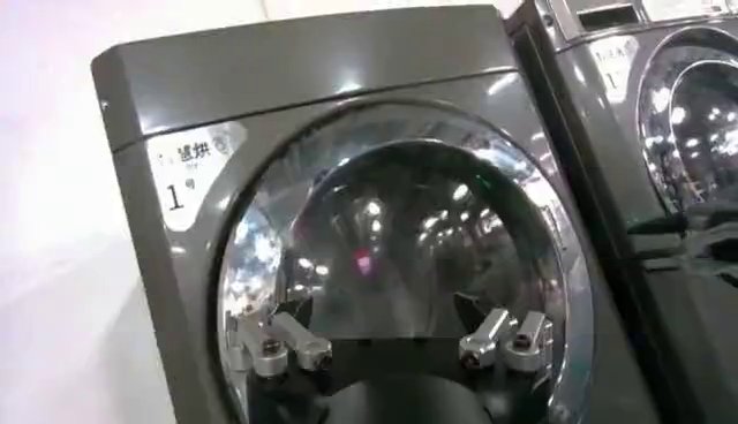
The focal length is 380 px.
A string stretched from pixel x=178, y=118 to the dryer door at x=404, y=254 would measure 36 centimeters.
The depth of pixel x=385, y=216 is 55 centimeters.
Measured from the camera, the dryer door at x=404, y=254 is 56 centimeters away.
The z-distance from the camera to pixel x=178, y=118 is 49 centimeters.
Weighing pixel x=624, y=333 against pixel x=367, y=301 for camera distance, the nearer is pixel x=367, y=301.
